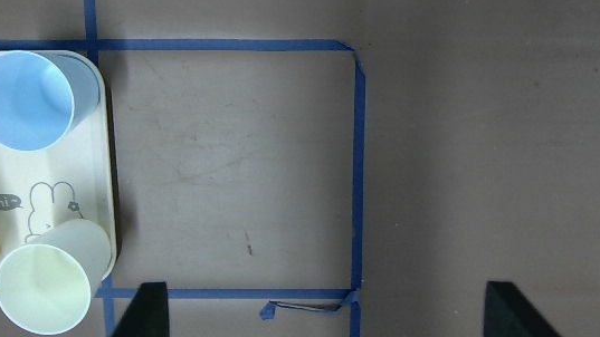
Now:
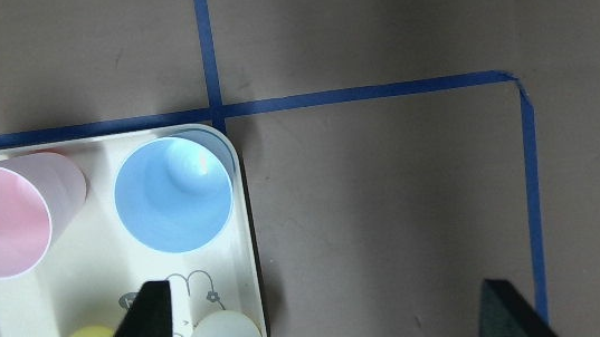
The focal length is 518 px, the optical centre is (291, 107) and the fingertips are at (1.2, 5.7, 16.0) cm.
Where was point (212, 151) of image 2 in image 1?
[68, 72]
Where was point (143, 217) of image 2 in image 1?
[3, 120]
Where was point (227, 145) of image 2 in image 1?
[95, 73]
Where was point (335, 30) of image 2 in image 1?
out of view
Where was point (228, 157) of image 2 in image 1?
[94, 84]
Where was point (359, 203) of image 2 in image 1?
[209, 141]
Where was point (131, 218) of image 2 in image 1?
out of view
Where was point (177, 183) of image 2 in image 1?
[47, 99]
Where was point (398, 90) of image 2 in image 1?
[252, 46]
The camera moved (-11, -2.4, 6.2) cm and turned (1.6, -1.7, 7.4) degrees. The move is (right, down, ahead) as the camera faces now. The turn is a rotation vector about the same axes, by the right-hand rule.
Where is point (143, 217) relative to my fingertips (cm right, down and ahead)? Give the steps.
Match in image 1: (3, 120)
Lens distortion: small
Corrected for the turn = (3, 120) rotated by (-1.6, 1.7, -7.4) degrees = (27, 170)
Disparity in x = 27 - 143 = -116 px
Pixels from centre = 27 - 291 = -264 px
Depth = (focal length · move right - pixels from centre · move ahead) / disparity = (518 · (-11) - (-264) · 6.2) / (-116) = (-5698 - (-1636.8)) / (-116) = -4061.2 / (-116) = 35.0 cm
Right of the camera = (x - centre x) · depth / focal length = (143 - 291) · 35.0 / 518 = -10.0 cm
Down from the camera = (y - centre y) · depth / focal length = (217 - 107) · 35.0 / 518 = 7.4 cm
From the fingertips = (right, down, depth) - fingertips = (-10.0, 7.4, 35.0) - (1.2, 5.7, 16.0) = (-11.2, 1.7, 19.0) cm
Would closing now pinch that exact spot? no
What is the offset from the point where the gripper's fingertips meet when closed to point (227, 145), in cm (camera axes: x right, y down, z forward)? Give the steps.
Match in image 1: (95, 73)
Lens distortion: small
Corrected for the turn = (95, 73) rotated by (-1.6, 1.7, -7.4) degrees = (111, 112)
Disparity in x = 111 - 227 = -116 px
Pixels from centre = 111 - 291 = -180 px
Depth = (focal length · move right - pixels from centre · move ahead) / disparity = (518 · (-11) - (-180) · 6.2) / (-116) = (-5698 - (-1116)) / (-116) = -4582 / (-116) = 39.5 cm
Right of the camera = (x - centre x) · depth / focal length = (227 - 291) · 39.5 / 518 = -4.9 cm
Down from the camera = (y - centre y) · depth / focal length = (145 - 107) · 39.5 / 518 = 2.9 cm
From the fingertips = (right, down, depth) - fingertips = (-4.9, 2.9, 39.5) - (1.2, 5.7, 16.0) = (-6.1, -2.8, 23.5) cm
Would closing now pinch that exact spot? no
